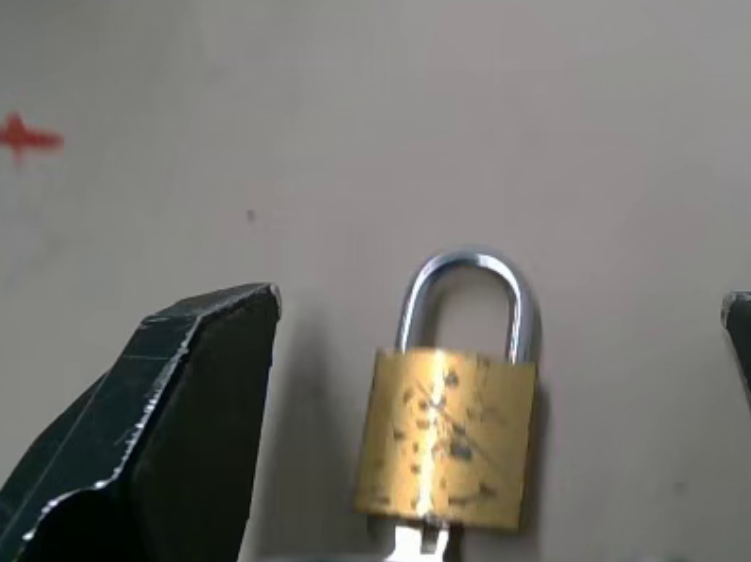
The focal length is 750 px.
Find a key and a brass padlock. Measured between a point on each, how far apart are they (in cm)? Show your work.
Key: at (422, 538), depth ≈ 10.1 cm
Brass padlock: at (445, 436), depth ≈ 9.7 cm
Gap in the image plane ≈ 1.5 cm
Depth gap = 10.1 − 9.7 = 0.4 cm
Distance = √(gap in the image plane² + depth gap²) = √(1.5² + 0.4²) = 1.6 cm
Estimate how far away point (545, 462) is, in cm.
10.7
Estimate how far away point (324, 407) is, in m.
0.11
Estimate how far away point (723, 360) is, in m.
0.11
